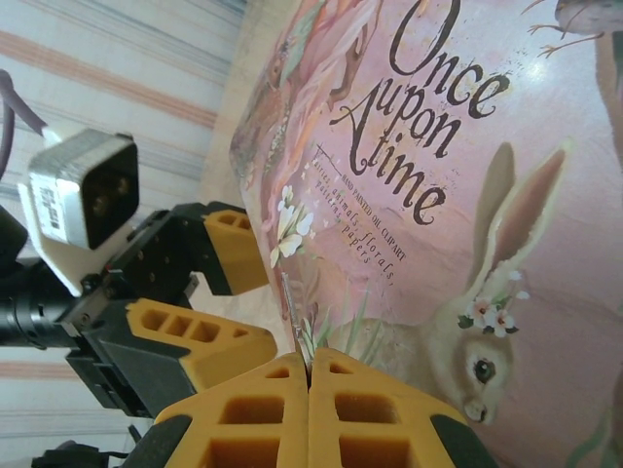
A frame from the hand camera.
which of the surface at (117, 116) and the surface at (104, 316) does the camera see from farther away The surface at (117, 116)
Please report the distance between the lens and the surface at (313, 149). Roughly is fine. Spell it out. Six inches
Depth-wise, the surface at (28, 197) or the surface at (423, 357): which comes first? The surface at (423, 357)
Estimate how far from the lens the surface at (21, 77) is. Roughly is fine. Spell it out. Twenty-four inches
